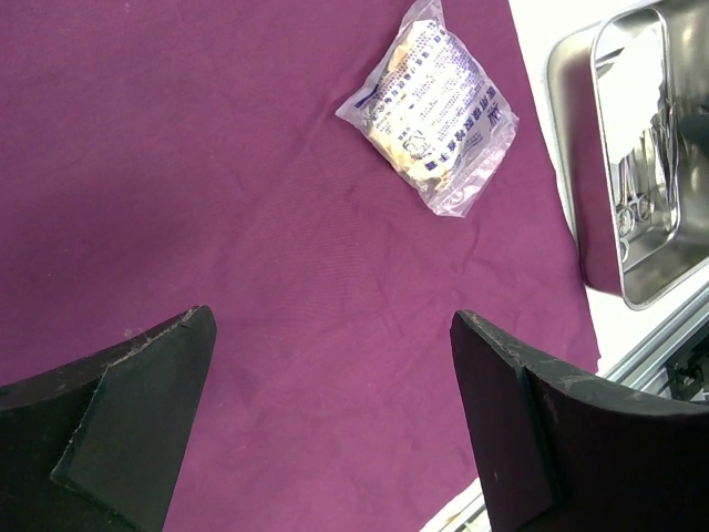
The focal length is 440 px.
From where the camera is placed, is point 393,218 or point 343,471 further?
point 343,471

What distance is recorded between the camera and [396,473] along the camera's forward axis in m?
0.348

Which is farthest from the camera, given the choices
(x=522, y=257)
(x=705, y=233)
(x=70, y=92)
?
(x=705, y=233)

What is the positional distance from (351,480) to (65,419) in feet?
0.967

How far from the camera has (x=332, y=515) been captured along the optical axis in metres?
0.329

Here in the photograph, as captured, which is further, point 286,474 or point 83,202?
point 286,474

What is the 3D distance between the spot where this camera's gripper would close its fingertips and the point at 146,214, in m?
0.141

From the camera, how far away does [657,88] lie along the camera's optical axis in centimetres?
38.9

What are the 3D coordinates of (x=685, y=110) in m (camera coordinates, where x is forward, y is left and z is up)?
(0.398, -0.314, 0.148)

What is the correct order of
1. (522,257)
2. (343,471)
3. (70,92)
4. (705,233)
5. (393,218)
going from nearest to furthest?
1. (70,92)
2. (393,218)
3. (343,471)
4. (522,257)
5. (705,233)

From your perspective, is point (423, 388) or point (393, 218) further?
point (423, 388)

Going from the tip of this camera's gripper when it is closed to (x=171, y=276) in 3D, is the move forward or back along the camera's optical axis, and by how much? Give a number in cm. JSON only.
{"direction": "forward", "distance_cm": 9.6}

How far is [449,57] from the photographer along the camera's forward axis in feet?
0.863

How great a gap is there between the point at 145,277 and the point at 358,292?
13.4cm

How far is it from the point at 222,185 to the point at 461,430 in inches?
10.93

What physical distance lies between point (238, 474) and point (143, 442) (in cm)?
21.3

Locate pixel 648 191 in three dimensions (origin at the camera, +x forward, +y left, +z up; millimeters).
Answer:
(410, -288, 75)

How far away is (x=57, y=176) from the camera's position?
0.214m

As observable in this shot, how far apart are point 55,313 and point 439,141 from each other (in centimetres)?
23.9

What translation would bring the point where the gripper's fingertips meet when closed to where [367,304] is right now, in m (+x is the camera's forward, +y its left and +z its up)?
(0.154, -0.020, -0.007)

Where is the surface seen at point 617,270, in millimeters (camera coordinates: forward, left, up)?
(351, -221, -1)

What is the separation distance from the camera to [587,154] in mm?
333

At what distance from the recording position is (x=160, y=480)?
11.0cm

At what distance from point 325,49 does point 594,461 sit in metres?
0.254

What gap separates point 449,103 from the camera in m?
0.269

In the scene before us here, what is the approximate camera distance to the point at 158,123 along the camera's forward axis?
228 mm

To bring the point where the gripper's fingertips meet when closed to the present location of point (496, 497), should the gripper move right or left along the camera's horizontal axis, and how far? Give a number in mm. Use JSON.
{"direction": "right", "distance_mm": 42}
